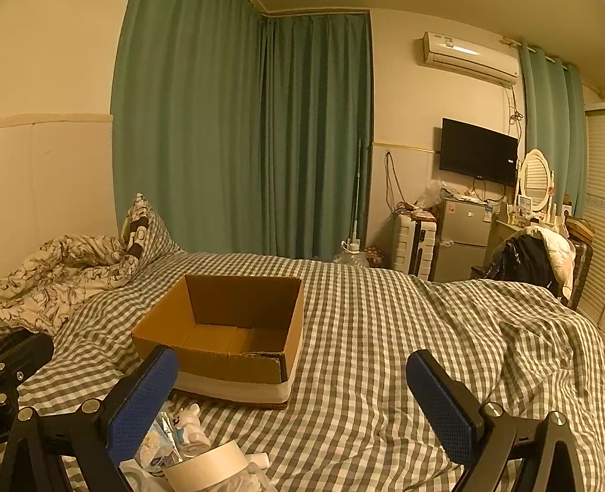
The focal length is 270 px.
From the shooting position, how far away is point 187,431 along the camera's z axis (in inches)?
9.57

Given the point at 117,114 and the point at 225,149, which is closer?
the point at 117,114

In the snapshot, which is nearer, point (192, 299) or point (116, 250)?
point (192, 299)

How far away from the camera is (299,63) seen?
2066 millimetres

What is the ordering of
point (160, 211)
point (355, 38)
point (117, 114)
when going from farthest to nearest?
1. point (355, 38)
2. point (160, 211)
3. point (117, 114)

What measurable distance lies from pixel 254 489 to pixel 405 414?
223 mm

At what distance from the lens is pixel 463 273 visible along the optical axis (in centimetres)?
177.7

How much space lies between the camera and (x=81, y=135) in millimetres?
607

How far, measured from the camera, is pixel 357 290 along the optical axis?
2.012 feet

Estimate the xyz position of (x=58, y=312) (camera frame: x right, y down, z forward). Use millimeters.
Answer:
(-542, 134, 417)

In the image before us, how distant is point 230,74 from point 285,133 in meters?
0.798

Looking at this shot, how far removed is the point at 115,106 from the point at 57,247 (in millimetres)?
560

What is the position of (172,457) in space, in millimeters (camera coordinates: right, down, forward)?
(-143, 230, 211)

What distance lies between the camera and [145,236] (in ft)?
2.142

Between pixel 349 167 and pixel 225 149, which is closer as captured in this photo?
pixel 225 149

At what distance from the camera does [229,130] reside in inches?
65.65

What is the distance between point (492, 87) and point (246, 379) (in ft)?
8.924

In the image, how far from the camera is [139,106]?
87.2 cm

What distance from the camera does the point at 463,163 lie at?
189.5 cm

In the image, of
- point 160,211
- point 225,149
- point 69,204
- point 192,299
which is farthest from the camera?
point 225,149

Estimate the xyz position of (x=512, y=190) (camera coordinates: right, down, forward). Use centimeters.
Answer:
(181.1, -51.8, 183.5)

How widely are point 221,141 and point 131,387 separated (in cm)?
173.6

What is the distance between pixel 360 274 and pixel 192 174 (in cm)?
108.3
